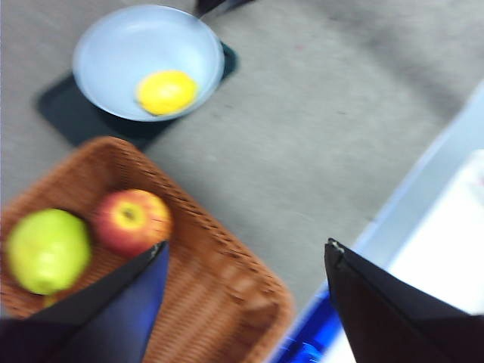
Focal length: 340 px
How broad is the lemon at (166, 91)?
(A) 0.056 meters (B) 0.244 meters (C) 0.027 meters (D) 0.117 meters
(A) 0.056 meters
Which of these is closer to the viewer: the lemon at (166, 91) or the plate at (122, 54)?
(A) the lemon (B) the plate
(A) the lemon
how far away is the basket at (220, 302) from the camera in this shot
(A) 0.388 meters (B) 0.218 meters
(A) 0.388 meters
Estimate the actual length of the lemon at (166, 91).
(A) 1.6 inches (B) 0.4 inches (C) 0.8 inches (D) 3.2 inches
(D) 3.2 inches
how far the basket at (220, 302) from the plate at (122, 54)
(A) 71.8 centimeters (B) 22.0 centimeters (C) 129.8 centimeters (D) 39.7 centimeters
(D) 39.7 centimeters
